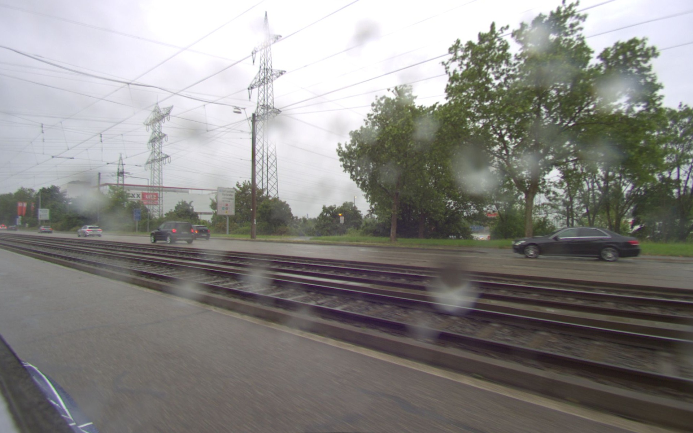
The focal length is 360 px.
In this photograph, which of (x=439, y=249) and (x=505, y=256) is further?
(x=439, y=249)

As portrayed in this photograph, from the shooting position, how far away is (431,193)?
34200 millimetres

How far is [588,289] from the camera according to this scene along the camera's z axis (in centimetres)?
801

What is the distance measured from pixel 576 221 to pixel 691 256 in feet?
97.8

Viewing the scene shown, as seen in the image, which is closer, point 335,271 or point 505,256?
point 335,271

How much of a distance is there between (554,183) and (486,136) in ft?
29.9

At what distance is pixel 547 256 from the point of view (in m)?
16.0

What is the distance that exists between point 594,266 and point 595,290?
5.76 meters

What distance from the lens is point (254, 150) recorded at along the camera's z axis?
3477 centimetres

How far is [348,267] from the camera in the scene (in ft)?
40.9

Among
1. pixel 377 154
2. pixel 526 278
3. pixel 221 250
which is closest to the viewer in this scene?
pixel 526 278

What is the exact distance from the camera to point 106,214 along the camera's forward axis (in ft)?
237

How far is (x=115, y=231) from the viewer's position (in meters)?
66.7

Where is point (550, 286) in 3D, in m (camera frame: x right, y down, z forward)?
(4.90, 1.62, 8.44)

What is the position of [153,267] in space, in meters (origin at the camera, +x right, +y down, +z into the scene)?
(-7.16, 1.92, 13.70)

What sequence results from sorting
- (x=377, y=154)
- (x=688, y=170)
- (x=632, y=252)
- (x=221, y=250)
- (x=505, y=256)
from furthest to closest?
(x=688, y=170) → (x=377, y=154) → (x=221, y=250) → (x=505, y=256) → (x=632, y=252)

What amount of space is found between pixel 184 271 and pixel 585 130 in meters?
22.2

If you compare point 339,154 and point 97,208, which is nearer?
point 339,154

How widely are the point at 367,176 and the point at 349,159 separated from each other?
9.36 ft

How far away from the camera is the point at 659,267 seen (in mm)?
12445

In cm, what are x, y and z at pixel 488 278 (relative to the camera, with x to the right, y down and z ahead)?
(388, 161, 947)

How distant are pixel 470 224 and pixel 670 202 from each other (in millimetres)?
22137

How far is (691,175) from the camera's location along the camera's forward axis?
40.5m
